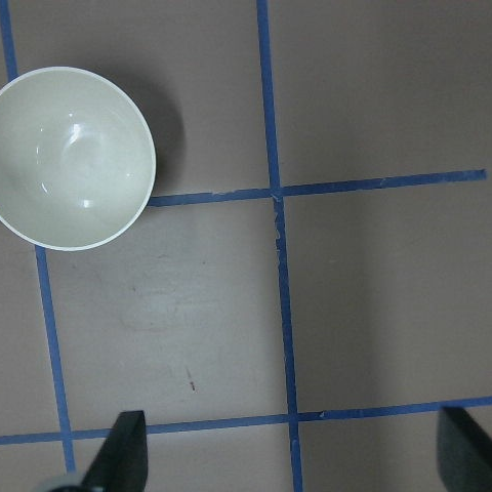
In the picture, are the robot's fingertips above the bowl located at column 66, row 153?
No.
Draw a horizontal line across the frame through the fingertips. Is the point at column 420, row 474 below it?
Yes.
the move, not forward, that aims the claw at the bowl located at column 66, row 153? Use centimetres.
Slide 19.5cm left and 11.4cm up.
